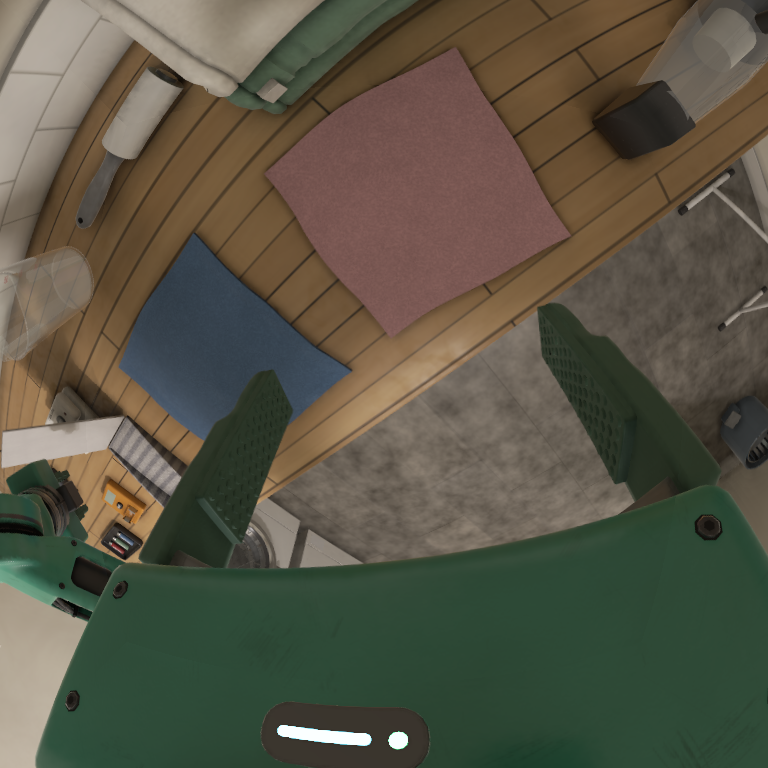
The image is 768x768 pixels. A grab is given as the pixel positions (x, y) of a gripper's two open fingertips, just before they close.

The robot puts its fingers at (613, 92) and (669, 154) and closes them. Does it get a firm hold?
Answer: Yes

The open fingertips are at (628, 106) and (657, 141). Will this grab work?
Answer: No

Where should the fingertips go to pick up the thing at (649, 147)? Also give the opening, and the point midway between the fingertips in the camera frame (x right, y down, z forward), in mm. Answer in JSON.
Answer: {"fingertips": [[620, 90], [669, 151]], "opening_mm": 82, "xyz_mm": [261, -261, 250]}

